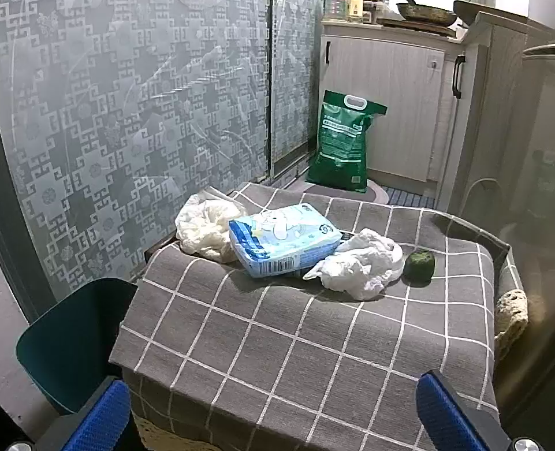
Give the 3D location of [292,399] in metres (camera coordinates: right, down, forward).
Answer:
(0.010, 0.107, 0.201)

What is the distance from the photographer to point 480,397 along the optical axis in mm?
177

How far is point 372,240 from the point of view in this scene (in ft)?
0.87

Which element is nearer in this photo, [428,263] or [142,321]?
[142,321]

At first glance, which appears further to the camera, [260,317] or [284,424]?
[260,317]

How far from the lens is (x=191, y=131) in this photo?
847mm

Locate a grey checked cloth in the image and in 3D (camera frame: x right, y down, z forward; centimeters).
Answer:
(302, 346), at (1.6, 7.8, 22.0)

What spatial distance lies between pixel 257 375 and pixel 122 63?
62.9cm

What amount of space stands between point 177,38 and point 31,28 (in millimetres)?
361

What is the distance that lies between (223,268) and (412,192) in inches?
57.94

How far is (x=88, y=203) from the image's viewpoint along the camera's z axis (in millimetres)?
607

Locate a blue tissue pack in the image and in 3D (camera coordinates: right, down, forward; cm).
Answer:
(284, 247), at (0.5, 1.6, 26.1)

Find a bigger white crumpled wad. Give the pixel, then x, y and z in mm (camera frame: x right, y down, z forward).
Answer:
(205, 229), at (-61, 3, 299)

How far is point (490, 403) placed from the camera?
0.17 meters

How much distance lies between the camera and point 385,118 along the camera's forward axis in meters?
1.46

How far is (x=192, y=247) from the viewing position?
287 millimetres

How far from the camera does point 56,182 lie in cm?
52.7

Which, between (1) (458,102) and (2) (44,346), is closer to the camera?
(2) (44,346)

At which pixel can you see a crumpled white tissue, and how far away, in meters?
(362, 265), 0.259 meters

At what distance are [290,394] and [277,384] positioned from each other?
11 millimetres

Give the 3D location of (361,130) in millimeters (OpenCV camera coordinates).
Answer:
(360, -416, 1463)
